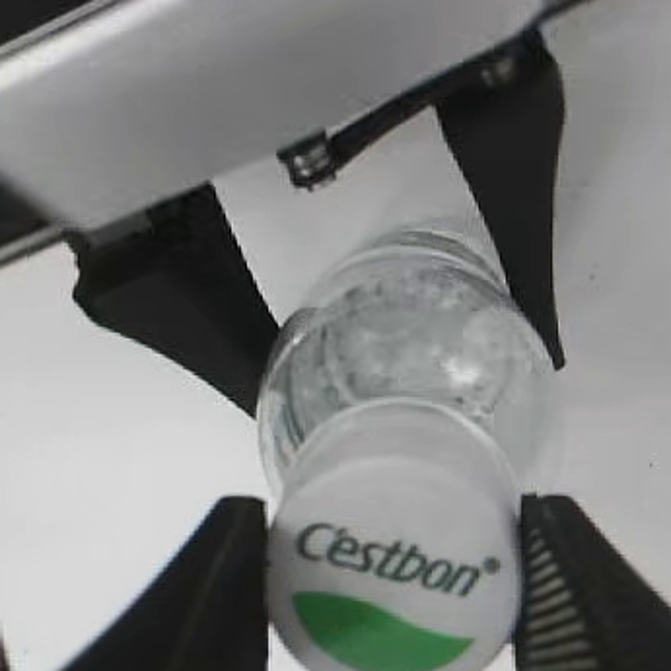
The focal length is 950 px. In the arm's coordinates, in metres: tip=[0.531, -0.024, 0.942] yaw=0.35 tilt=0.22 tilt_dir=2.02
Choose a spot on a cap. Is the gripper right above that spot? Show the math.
Cap: at (397, 582)
Where the gripper would land: (396, 569)
Offset right in the image ≈ 0.000 m
Offset up in the image ≈ 0.003 m
Image right, in the arm's axes = (cos(yaw), sin(yaw)) = (cos(0.35), sin(0.35)) = (0.939, 0.343)
Image up, in the arm's axes = (-sin(yaw), cos(yaw)) = (-0.343, 0.939)
Move = offset right × image right + offset up × image up = 0.000 × (0.939, 0.343) + 0.003 × (-0.343, 0.939) = (-0.001, 0.003) m
Goal = tip + move = (0.531, -0.024) + (-0.001, 0.003) = (0.530, -0.021) m
Length of the move = √((-0.001)² + 0.003²) = 0.003 m
Lined up (within 0.02 m)? 0.003 < 0.02, so yes
